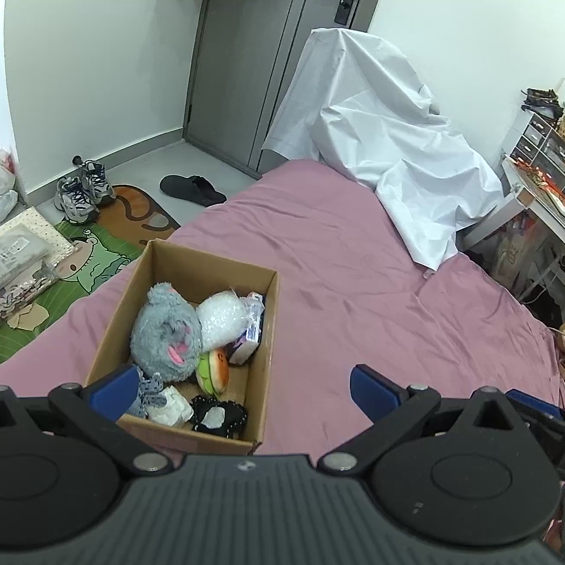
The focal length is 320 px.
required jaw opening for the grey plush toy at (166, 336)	2.9 inches
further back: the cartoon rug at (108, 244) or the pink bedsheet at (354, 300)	the cartoon rug
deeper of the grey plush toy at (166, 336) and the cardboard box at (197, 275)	the cardboard box
